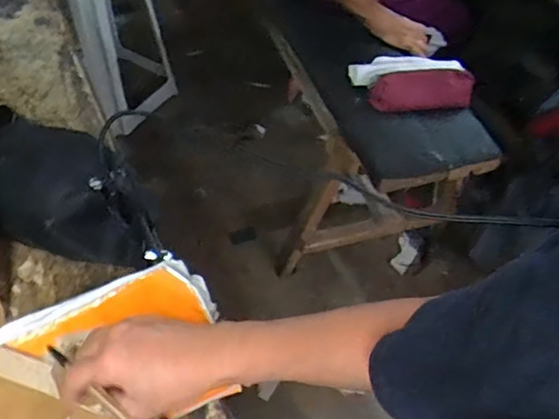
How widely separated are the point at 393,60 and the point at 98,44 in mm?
931

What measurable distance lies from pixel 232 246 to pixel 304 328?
1.04 m

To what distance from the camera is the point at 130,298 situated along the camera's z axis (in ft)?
1.64

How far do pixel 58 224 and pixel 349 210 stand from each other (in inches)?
42.64

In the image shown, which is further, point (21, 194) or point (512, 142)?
point (512, 142)

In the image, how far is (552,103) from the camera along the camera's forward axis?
4.212 ft

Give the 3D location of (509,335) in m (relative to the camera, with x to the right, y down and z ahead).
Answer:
(0.115, 0.063, 0.271)

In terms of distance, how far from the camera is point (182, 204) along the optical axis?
144.4 centimetres

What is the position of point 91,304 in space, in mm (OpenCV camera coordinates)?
(-174, 88, 502)

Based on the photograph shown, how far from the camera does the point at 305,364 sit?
0.42 m

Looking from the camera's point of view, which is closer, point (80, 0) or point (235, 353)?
point (235, 353)

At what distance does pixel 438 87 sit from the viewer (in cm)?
111.5

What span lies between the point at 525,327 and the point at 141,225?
430 mm

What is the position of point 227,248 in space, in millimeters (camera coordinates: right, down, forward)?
(-139, 105, 1453)

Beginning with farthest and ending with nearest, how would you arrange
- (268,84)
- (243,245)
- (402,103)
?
(268,84), (243,245), (402,103)

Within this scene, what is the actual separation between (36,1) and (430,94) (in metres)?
0.76

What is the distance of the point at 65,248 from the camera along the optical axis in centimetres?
58.0

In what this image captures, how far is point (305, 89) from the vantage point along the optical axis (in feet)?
5.23

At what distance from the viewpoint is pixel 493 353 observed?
0.27 meters

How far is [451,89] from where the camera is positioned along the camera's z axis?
112.1 centimetres

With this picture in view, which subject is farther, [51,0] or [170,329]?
[51,0]

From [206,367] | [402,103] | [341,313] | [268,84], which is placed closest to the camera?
[206,367]

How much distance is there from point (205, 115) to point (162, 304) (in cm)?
131.6
